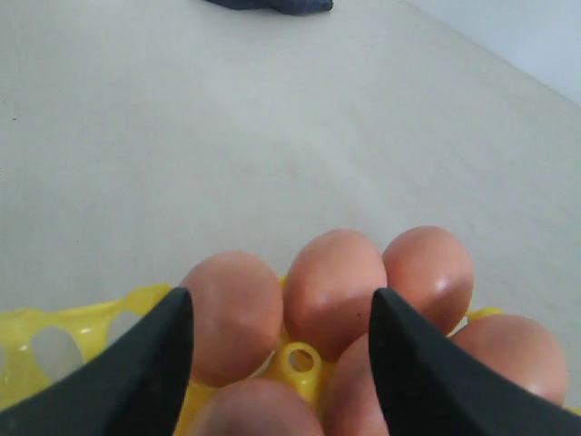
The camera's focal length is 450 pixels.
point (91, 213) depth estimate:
27.7 centimetres.
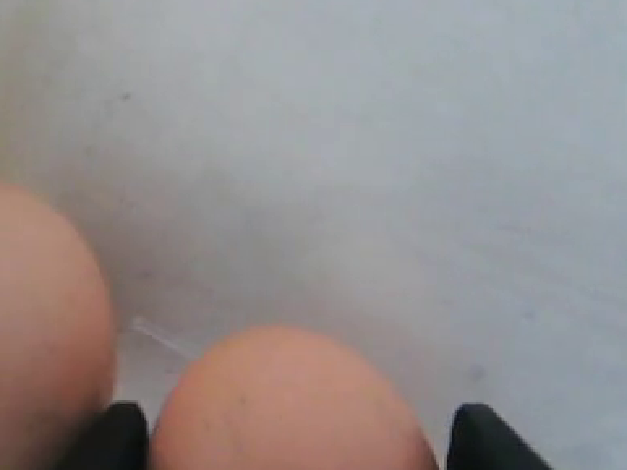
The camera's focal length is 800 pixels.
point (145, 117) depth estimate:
13.2 centimetres.
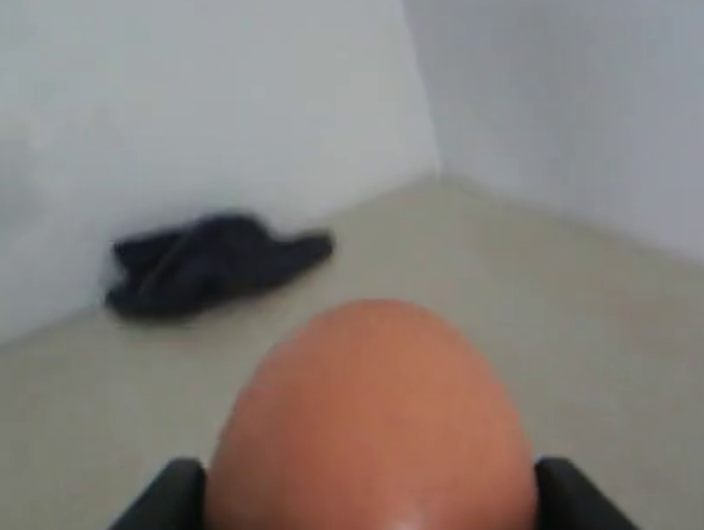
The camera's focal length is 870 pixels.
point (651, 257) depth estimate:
68.4 centimetres.
